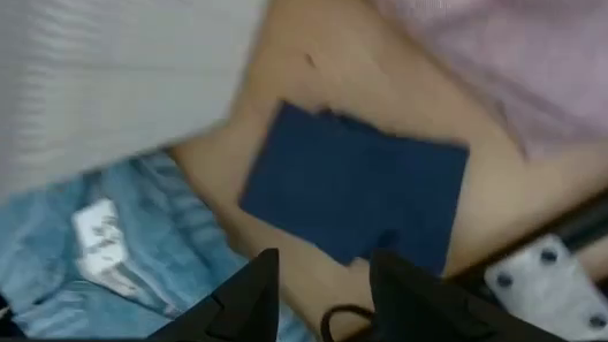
the white tag at (95, 220) fingertip range	23.5 centimeters
the pink cloth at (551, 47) approach-axis distance ahead of gripper	12.2 centimeters
the pink cloth L/R of the jaws	Right
